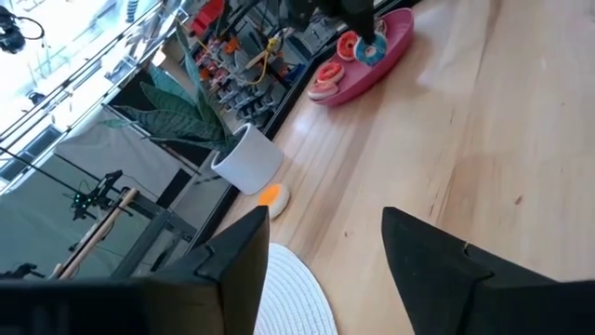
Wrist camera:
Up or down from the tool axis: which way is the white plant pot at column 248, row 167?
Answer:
In the gripper's own frame, pointing straight at the white plant pot at column 248, row 167 requires the gripper to move down.
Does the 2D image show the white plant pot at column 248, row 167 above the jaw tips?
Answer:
Yes.
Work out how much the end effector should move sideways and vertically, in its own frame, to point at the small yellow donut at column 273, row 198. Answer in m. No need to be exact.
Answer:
To center the small yellow donut at column 273, row 198 on the tool axis, the gripper moves 0.04 meters left and 0.11 meters down.
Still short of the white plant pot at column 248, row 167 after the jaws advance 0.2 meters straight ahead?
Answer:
Yes.
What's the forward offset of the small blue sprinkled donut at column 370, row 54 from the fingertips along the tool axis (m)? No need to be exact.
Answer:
Approx. 0.35 meters.
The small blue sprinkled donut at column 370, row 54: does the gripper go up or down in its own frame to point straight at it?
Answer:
For pointing at the small blue sprinkled donut at column 370, row 54, the required vertical shift in the end effector's frame is up.
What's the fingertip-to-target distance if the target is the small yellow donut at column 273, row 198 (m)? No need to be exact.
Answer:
Around 0.27 meters to the small yellow donut at column 273, row 198.
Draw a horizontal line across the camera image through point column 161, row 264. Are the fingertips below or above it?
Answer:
The fingertips appear above point column 161, row 264 in the camera image.
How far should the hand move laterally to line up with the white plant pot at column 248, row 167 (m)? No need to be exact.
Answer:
My estimate is 0.09 meters left.
